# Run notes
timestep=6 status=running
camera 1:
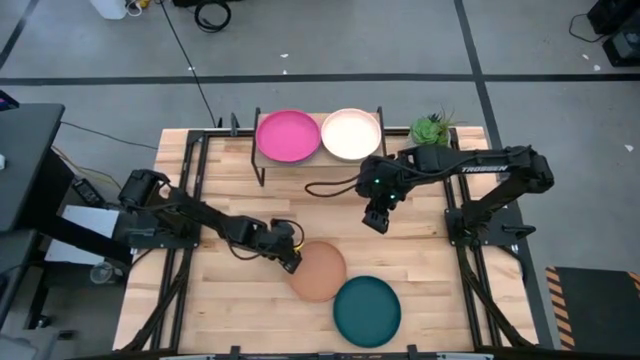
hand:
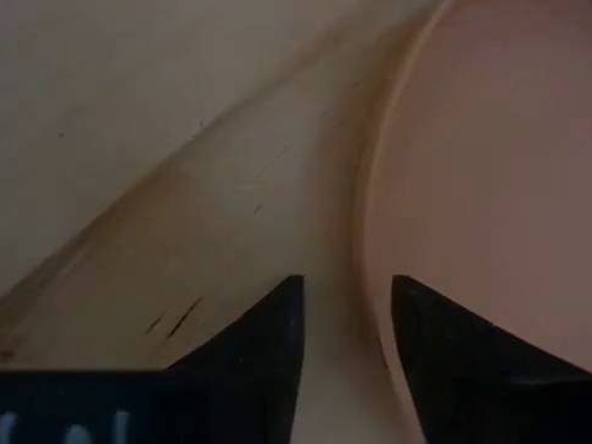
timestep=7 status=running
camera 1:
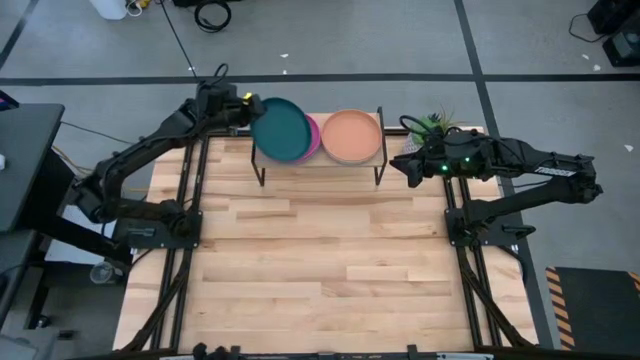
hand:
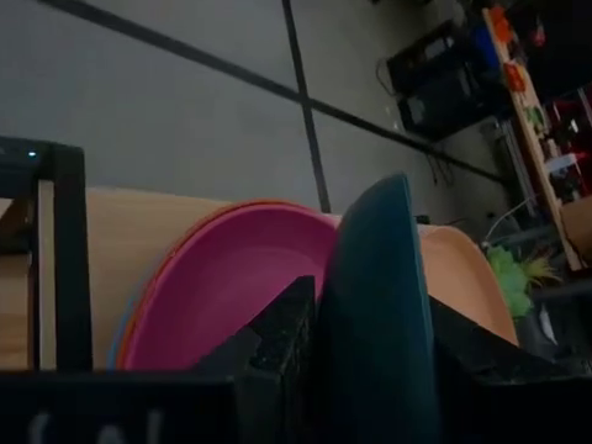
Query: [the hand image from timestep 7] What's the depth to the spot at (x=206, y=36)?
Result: 173.1 cm.
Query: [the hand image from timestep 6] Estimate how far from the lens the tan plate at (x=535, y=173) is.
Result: Close to 14.6 cm.
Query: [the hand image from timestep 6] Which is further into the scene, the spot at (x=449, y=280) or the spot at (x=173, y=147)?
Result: The spot at (x=449, y=280) is the more distant one.
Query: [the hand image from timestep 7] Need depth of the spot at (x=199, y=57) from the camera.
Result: Estimated at 166.8 cm.
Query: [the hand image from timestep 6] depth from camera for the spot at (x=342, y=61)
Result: Maybe 12.2 cm.
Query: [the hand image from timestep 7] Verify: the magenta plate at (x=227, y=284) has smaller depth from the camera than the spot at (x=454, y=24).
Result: yes
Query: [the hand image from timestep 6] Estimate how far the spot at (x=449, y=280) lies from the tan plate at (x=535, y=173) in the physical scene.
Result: Best guess: 5.6 cm.
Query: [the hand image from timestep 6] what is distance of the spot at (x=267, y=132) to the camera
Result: Looks like 11.6 cm.
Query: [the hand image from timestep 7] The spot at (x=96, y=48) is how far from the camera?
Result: Looks like 135.7 cm.
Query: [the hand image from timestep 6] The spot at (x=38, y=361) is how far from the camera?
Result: Depth: 9.9 cm.
